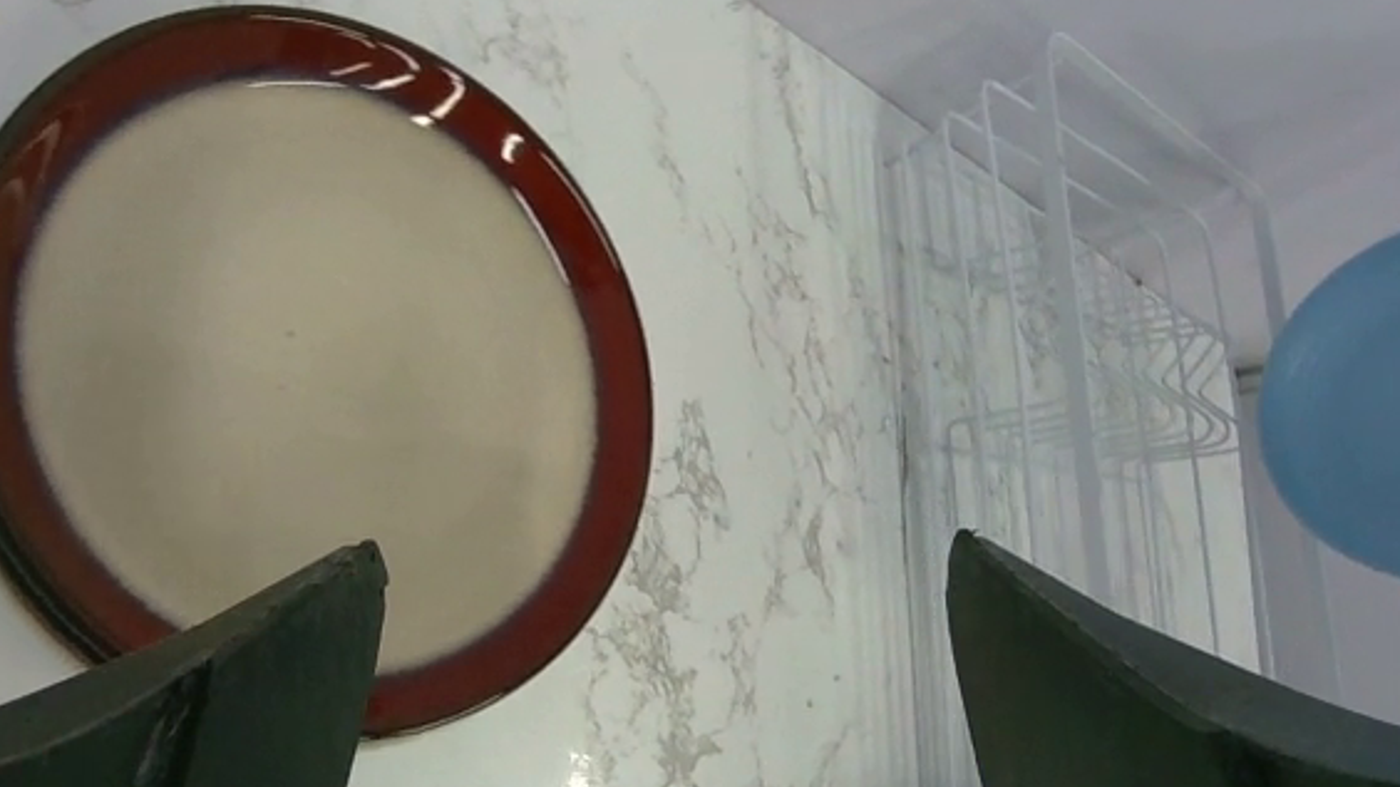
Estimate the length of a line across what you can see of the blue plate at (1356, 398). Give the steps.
Real size: about 16.7 cm
Opposite edges: (1356, 256), (1356, 559)
Size in the image = 559 - 256 = 303 px
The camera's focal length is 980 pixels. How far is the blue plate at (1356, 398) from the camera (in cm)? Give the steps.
Distance = focal length * real size / size in the image = 980 * 16.7 / 303 = 54.0 cm
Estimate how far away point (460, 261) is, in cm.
31.5
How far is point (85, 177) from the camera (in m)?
0.233
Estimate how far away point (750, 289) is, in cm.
46.1
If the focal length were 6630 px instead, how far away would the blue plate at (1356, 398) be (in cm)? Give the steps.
Distance = focal length * real size / size in the image = 6630 * 16.7 / 303 = 365.4 cm
